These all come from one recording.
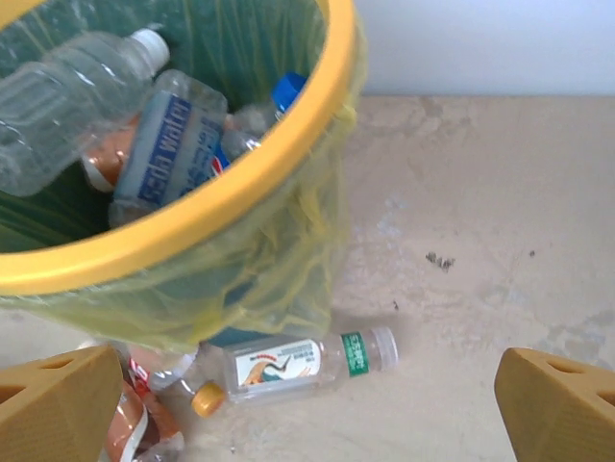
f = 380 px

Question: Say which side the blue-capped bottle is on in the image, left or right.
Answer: Left

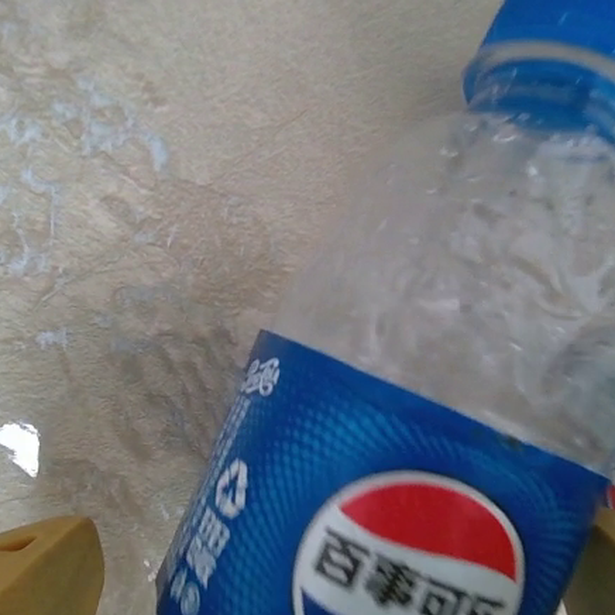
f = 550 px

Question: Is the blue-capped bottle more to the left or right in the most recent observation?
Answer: Right

